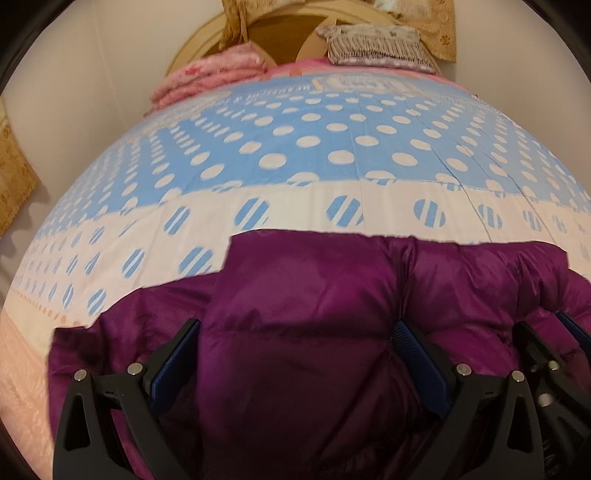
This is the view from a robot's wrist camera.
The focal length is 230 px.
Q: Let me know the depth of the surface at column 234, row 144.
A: 0.262m
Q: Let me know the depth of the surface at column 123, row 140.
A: 0.555m
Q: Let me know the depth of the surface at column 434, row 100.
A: 0.353m
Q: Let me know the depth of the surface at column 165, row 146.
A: 0.328m
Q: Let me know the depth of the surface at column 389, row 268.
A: 0.095m
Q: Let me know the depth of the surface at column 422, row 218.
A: 0.149m
